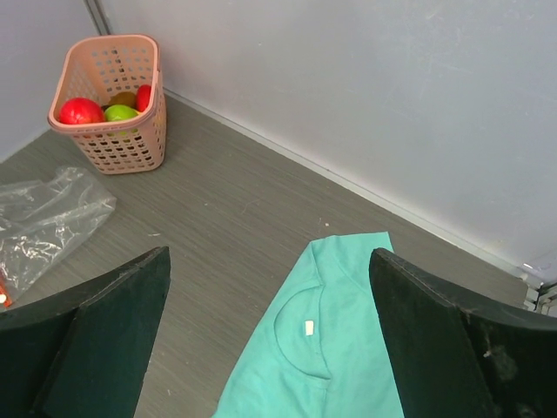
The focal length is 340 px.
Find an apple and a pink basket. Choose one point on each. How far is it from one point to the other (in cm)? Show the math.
Apple: pixel (80, 111), depth ≈ 63.9 cm
Pink basket: pixel (103, 65), depth ≈ 79.9 cm
Gap across the image ≈ 16.0 cm
Depth gap = 79.9 - 63.9 = 16.0 cm
Straight-line distance = √(gap across the image² + depth gap²) = √(16.0² + 16.0²) = 22.6 cm
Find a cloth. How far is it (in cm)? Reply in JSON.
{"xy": [294, 370], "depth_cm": 56.9}
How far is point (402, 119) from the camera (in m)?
0.599
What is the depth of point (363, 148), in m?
0.700
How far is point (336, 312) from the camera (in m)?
0.622
